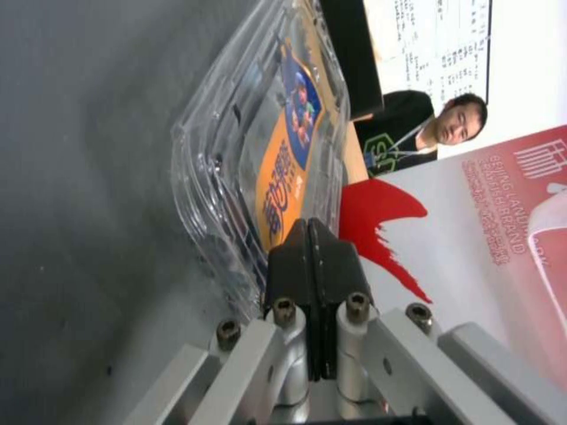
[INFO] how much farther the point at 288,171 is than the point at 240,287 (millimeters): 35
[INFO] larger camera distance the point at 494,51 or the point at 423,356: point at 494,51
[INFO] true distance the point at 94,115 to the point at 194,113 (millimeters): 45
[INFO] more distant of the point at 94,115 / the point at 201,59: point at 201,59
[INFO] viewer distance to the point at 194,113 (millimeters): 128
